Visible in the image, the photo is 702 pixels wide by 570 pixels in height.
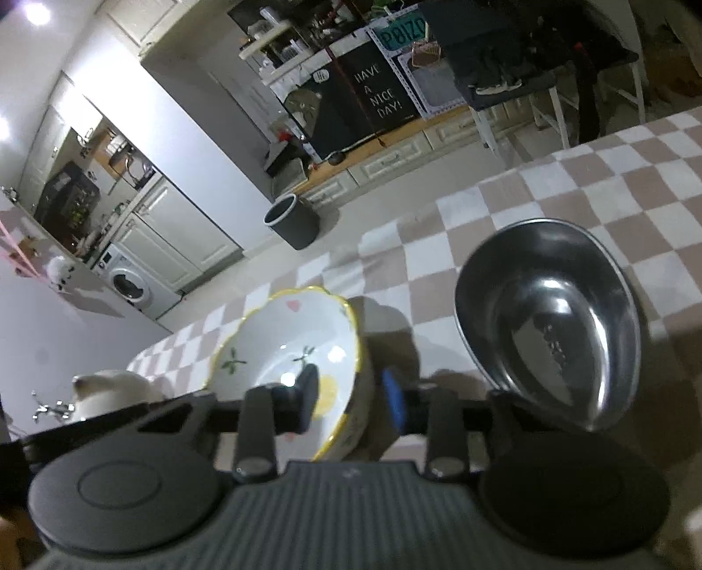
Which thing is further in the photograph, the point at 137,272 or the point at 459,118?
the point at 137,272

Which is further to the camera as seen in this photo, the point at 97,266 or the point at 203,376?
the point at 97,266

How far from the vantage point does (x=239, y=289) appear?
200.7 cm

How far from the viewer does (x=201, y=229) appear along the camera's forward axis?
2019 millimetres

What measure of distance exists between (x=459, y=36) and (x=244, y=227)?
1.677 m

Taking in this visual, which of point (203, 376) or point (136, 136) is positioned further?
point (136, 136)

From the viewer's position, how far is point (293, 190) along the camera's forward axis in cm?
182.9

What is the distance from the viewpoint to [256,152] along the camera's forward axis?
1855 millimetres

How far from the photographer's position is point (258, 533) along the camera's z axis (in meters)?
0.038

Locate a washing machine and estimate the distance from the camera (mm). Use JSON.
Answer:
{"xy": [131, 285], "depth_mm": 2341}

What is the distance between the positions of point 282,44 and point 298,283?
1616 mm

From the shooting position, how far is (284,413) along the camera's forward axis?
90 mm

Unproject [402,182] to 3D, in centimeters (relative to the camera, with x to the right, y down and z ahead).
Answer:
(27.2, -62.4, 169.2)

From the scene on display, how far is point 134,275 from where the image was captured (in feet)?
7.299

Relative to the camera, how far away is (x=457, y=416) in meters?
0.076

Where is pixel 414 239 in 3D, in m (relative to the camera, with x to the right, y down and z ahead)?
(0.053, -0.049, 0.271)

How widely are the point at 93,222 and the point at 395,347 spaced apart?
341.4 centimetres

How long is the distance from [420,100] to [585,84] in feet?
2.718

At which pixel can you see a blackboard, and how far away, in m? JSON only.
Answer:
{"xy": [377, 101], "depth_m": 1.463}
